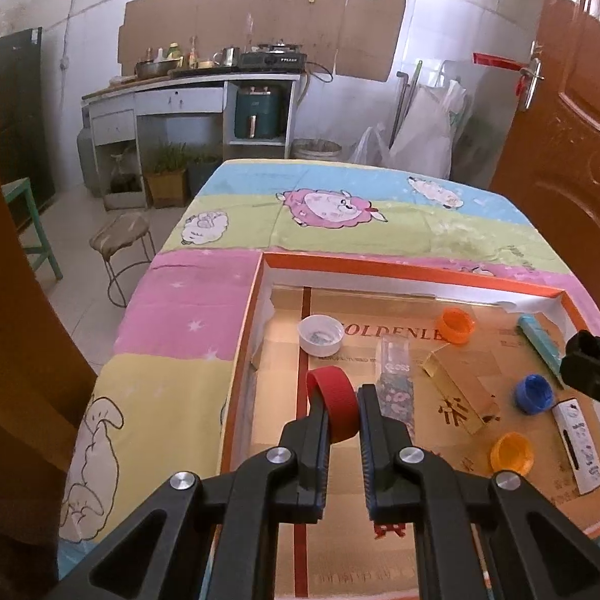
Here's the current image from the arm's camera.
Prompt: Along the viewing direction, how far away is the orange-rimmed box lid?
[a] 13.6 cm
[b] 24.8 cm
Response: b

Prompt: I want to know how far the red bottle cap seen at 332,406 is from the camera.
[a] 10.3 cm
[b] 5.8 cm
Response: a

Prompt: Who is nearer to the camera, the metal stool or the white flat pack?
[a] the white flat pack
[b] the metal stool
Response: a

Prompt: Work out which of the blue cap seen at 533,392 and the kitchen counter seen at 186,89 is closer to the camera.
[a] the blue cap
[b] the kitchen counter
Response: a

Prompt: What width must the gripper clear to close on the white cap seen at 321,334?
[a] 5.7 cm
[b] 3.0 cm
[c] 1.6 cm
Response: b

